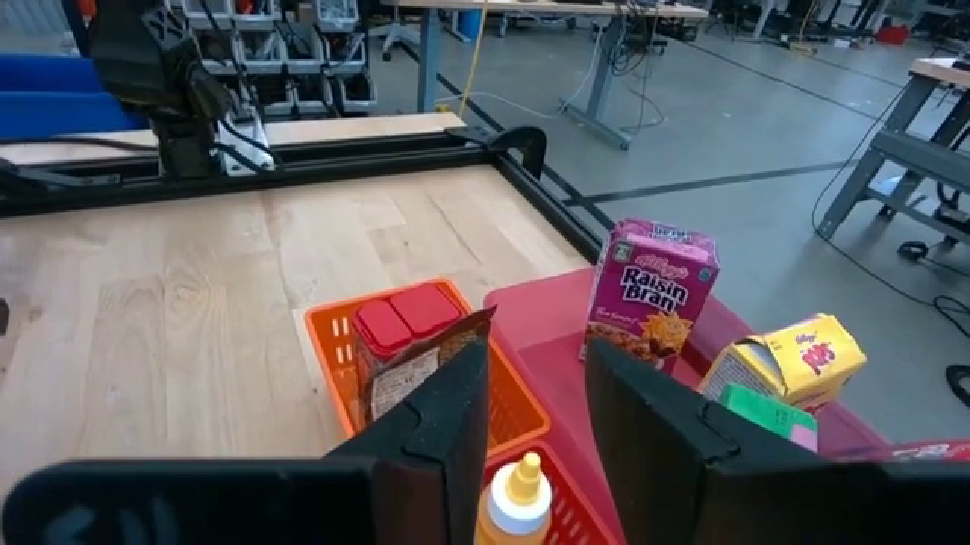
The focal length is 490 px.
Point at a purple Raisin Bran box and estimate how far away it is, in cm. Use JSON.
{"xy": [658, 265], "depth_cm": 33.6}
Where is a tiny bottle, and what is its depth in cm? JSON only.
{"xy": [517, 497], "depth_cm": 20.8}
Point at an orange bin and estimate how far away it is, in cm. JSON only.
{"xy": [517, 414], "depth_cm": 31.4}
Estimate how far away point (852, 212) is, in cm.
264.3
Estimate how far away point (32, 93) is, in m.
1.762
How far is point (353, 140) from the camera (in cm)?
64.1
